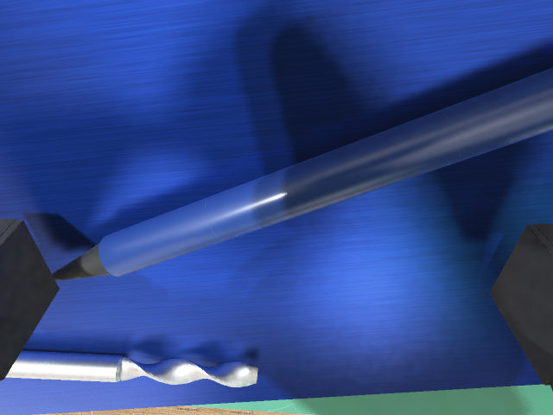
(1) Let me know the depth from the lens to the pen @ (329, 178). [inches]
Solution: Approximately 2.8 in.
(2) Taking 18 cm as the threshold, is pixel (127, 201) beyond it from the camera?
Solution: No.
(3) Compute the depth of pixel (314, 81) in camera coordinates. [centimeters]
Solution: Approximately 6.8 cm.
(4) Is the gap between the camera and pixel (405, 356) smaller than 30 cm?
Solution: Yes.
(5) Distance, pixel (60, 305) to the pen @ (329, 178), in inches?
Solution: Approximately 3.6 in.
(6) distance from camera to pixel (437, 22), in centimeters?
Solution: Approximately 6.2 cm.
